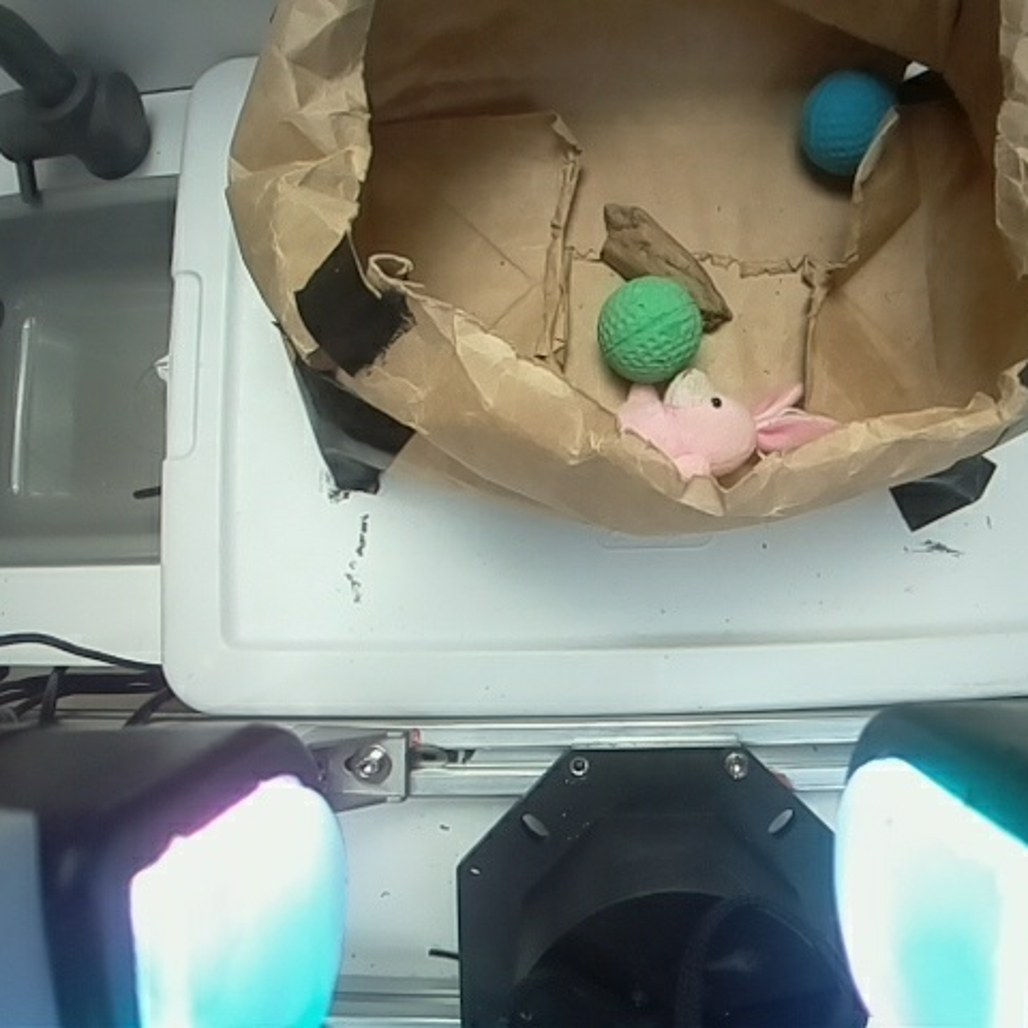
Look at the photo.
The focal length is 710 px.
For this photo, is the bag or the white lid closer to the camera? bag
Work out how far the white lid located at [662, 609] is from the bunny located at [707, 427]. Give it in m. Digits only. 0.073
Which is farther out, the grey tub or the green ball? grey tub
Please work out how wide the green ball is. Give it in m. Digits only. 0.038
